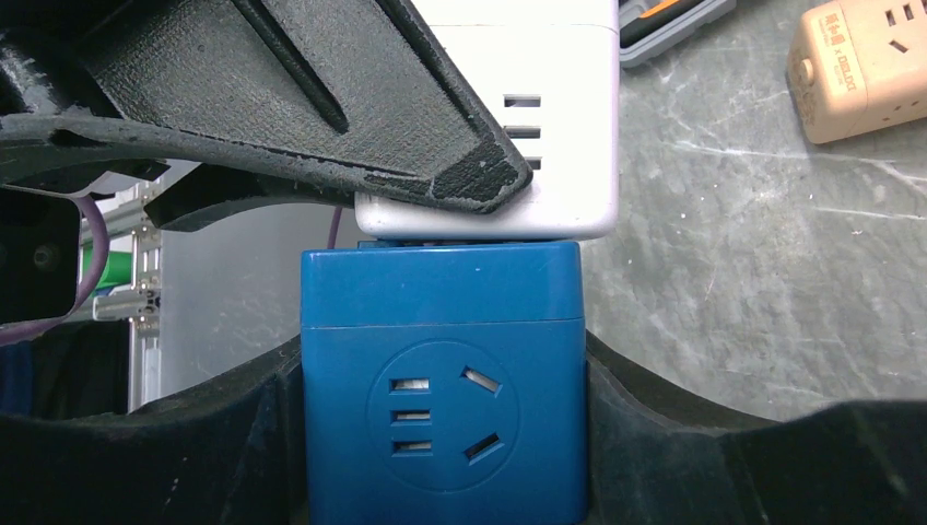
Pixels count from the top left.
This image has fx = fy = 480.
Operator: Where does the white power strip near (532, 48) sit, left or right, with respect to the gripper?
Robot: Right
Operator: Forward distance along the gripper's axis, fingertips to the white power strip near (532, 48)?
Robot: 1.1 centimeters
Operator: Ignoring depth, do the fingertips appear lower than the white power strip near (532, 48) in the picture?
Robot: Yes
